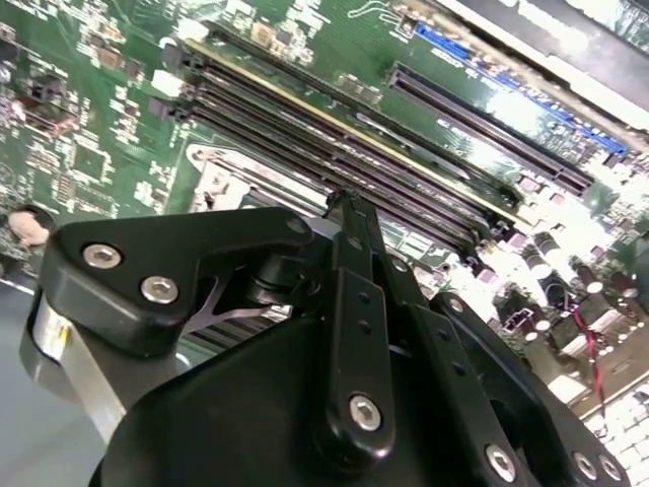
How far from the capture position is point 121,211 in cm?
19.9

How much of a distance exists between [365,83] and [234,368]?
0.124 metres

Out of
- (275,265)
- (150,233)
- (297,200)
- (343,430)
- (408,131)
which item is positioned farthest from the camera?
(297,200)

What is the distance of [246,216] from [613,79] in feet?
0.293

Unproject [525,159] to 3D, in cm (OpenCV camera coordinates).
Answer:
(7.8, -3.1, 15.4)

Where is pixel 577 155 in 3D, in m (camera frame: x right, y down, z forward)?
(0.103, -0.034, 0.161)

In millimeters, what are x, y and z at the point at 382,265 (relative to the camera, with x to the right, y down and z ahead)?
(18, 8, 124)

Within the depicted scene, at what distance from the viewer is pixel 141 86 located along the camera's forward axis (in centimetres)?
16.6

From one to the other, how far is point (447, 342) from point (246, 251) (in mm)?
52

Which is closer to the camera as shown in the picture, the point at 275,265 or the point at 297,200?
the point at 275,265

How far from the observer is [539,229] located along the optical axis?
181 mm

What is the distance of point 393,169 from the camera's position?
0.551 feet

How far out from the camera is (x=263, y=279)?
0.111 meters

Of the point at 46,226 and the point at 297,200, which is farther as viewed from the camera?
the point at 46,226

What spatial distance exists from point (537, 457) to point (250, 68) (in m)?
0.133

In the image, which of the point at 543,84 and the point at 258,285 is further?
the point at 258,285

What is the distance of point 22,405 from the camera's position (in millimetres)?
182

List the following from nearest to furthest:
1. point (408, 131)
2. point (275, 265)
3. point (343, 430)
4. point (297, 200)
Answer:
point (343, 430) → point (275, 265) → point (408, 131) → point (297, 200)

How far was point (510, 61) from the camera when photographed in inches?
3.30

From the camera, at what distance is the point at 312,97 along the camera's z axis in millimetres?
140

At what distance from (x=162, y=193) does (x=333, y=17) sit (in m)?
0.109

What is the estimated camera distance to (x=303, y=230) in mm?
115

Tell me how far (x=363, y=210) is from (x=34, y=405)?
0.576ft
